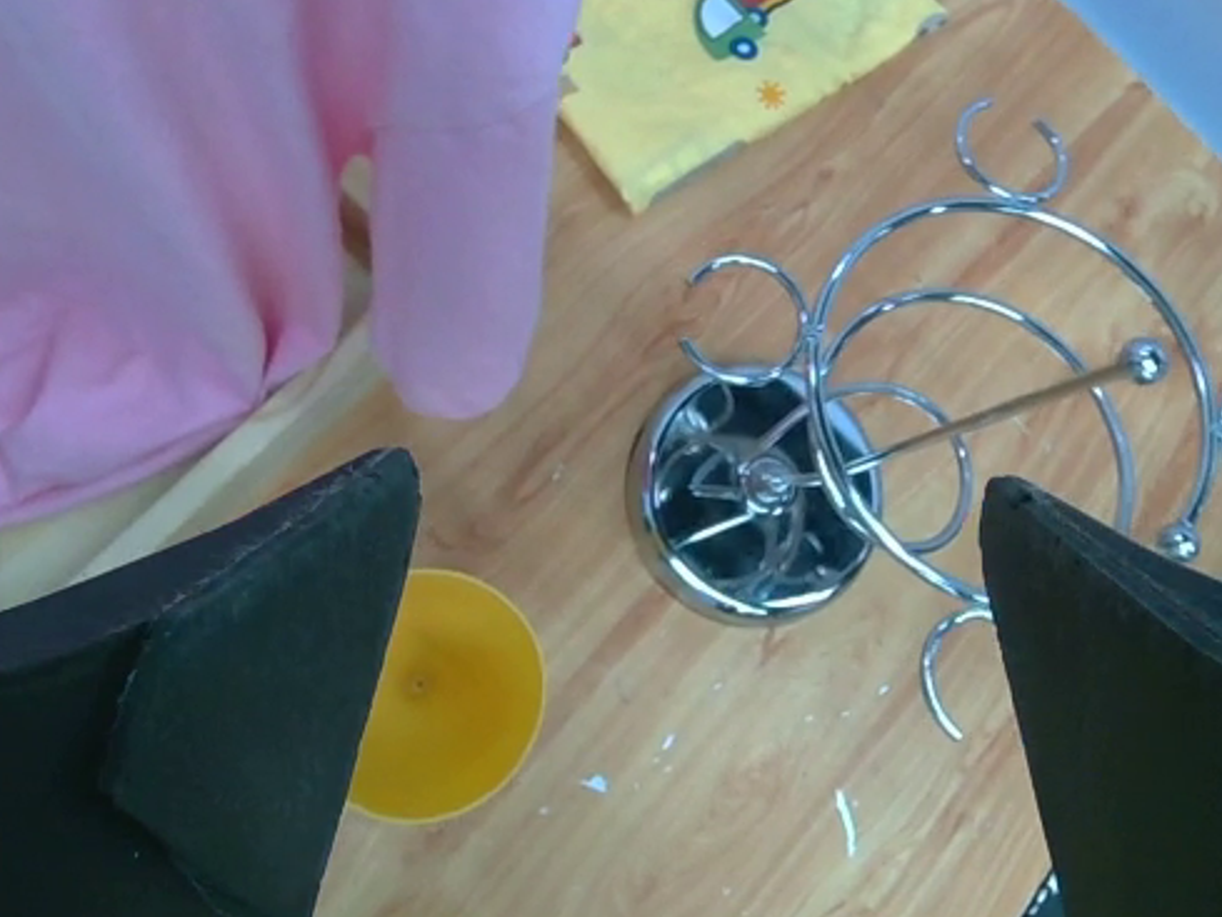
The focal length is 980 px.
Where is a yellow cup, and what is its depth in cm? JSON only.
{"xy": [458, 708], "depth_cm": 40.5}
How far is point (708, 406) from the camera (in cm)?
54.8
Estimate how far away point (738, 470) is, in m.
0.539
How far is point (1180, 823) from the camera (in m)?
0.087
